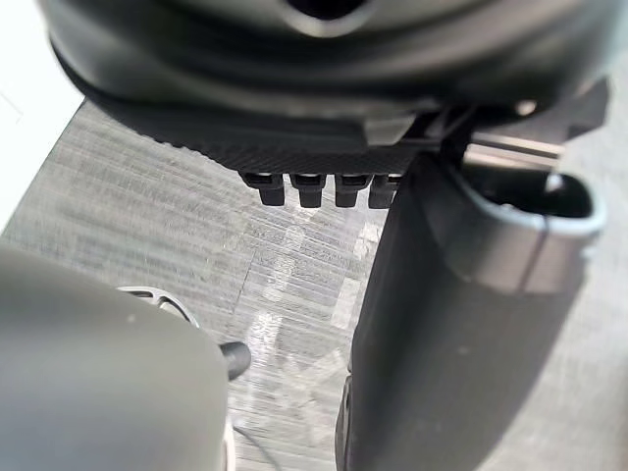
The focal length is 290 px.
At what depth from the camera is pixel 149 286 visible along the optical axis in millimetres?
589

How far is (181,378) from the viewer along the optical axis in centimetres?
7.8

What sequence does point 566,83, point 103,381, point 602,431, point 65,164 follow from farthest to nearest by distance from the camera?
point 602,431 > point 65,164 > point 103,381 > point 566,83

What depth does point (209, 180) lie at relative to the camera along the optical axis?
664 mm

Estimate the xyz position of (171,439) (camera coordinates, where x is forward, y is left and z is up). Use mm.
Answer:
(68, 37, -44)

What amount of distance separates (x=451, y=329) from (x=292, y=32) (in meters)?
0.051

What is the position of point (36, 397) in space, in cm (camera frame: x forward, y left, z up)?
(5.5, 5.6, -2.8)

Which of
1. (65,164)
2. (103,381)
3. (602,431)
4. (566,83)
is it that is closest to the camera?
(566,83)

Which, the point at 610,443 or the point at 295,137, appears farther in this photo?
the point at 610,443

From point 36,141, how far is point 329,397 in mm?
743

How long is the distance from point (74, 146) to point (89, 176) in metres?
0.070

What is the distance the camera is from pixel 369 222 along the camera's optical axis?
0.774 meters

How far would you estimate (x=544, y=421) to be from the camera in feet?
2.720

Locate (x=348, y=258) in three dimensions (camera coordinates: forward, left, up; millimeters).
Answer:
(736, -52, -20)

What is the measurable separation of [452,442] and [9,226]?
0.785m

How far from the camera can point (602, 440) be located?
34.75 inches

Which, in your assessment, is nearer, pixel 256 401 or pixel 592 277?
pixel 256 401

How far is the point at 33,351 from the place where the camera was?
2.31 inches

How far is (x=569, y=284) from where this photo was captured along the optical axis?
0.149 feet

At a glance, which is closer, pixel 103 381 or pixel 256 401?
pixel 103 381

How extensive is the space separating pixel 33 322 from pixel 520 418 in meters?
1.049

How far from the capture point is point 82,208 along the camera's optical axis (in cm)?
57.7
